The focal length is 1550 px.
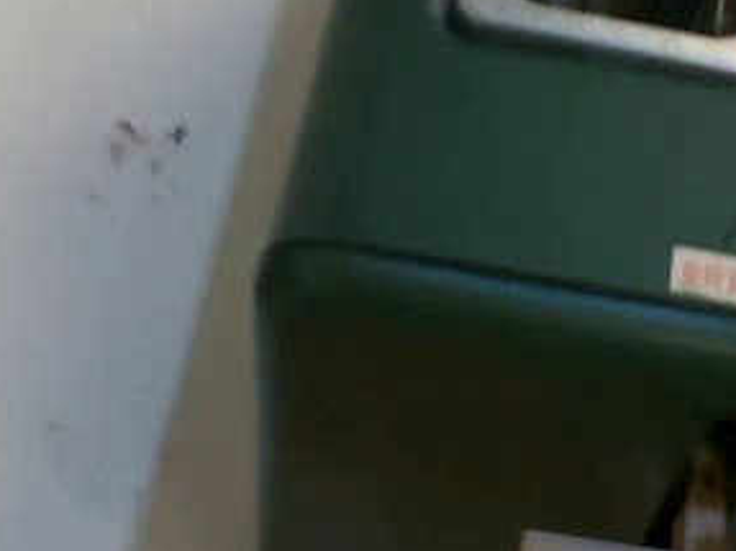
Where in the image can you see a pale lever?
(706, 529)

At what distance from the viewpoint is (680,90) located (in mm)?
196

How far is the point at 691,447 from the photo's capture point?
0.20m

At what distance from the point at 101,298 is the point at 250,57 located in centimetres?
7.4

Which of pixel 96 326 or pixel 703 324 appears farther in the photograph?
pixel 96 326

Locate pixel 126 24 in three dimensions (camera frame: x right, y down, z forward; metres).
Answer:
(-0.058, -0.061, 0.390)

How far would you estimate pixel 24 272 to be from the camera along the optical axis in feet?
1.17

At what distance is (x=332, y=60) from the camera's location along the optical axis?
20.2cm

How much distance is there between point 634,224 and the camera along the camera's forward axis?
187 millimetres

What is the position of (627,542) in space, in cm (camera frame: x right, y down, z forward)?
(3.9, 4.0, 23.0)

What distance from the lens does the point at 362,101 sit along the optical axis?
0.642 feet

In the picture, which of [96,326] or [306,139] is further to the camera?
[96,326]

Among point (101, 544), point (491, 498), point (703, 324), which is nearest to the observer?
point (703, 324)

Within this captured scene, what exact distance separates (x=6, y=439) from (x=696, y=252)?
195 millimetres

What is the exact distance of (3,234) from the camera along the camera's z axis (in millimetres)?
361

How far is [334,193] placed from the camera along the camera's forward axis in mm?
190

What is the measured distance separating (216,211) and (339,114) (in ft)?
0.57
